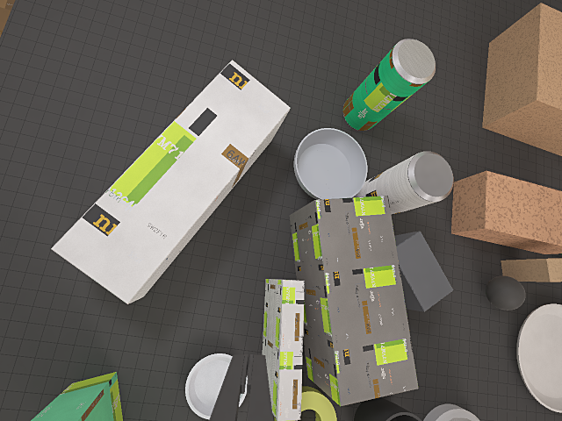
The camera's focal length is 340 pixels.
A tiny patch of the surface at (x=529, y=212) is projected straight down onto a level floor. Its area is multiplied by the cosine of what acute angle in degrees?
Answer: 0°.
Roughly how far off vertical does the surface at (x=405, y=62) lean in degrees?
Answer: 89°.
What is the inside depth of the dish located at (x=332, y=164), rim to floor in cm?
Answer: 2.7 centimetres.
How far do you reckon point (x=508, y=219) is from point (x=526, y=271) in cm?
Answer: 8.3 centimetres.
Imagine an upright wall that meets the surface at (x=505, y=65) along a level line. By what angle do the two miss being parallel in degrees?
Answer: 0°.
